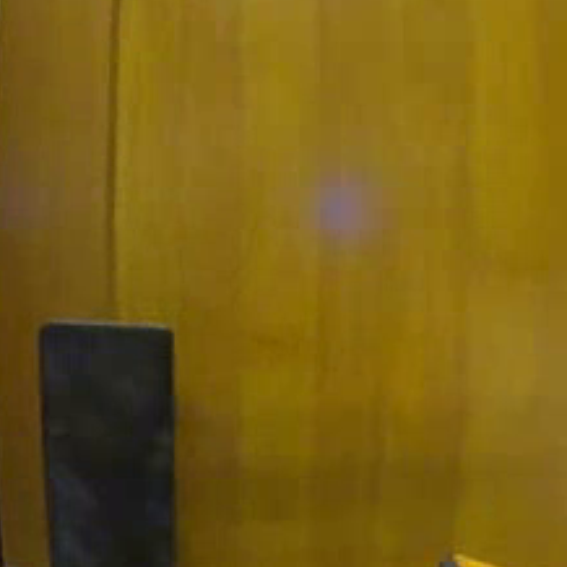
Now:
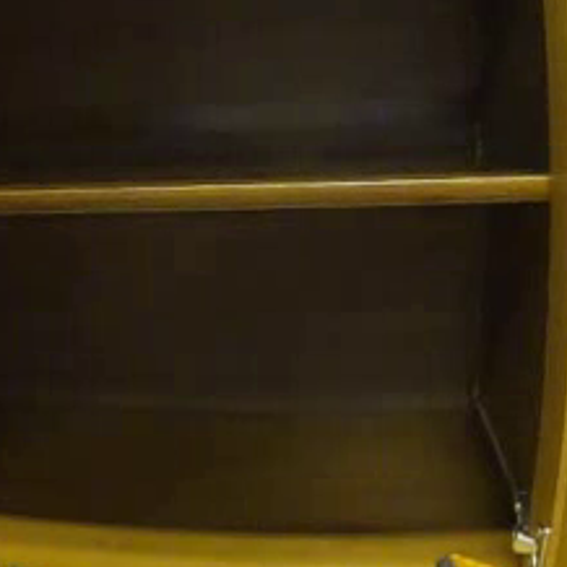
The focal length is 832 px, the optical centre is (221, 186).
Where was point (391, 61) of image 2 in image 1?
hidden
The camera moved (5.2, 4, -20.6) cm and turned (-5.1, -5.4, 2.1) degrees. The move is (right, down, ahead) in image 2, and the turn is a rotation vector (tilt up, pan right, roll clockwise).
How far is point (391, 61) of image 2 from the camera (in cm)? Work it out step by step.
Match in image 1: hidden, so can't triangulate
Depth by eye ≈ 73.3 cm
